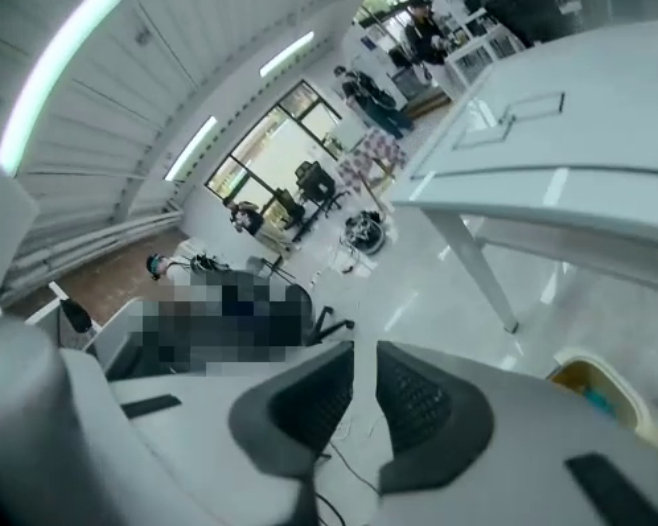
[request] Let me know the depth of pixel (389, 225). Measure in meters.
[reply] 1.91 metres
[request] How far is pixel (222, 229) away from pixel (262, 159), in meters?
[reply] 1.86 metres
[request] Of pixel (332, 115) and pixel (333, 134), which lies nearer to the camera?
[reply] Pixel (333, 134)
